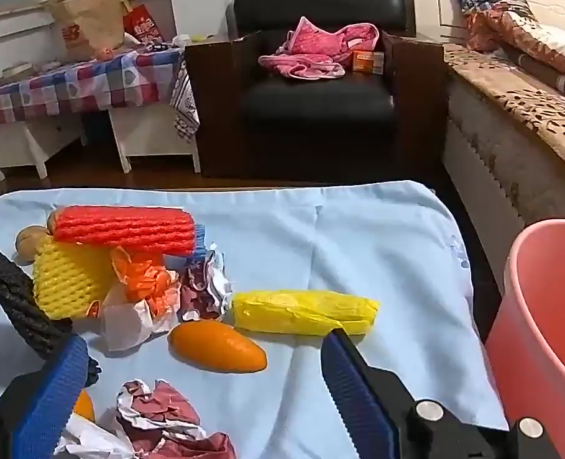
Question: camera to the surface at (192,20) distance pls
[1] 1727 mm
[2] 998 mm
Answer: 1

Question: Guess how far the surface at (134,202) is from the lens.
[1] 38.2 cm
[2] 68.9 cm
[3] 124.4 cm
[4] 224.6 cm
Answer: 1

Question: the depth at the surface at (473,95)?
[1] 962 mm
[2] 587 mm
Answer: 1

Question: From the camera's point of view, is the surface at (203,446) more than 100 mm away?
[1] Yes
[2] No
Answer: 1

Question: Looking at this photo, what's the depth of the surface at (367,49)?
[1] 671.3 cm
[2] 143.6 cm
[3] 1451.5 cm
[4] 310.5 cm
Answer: 2

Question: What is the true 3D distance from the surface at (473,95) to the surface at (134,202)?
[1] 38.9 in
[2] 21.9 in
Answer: 1

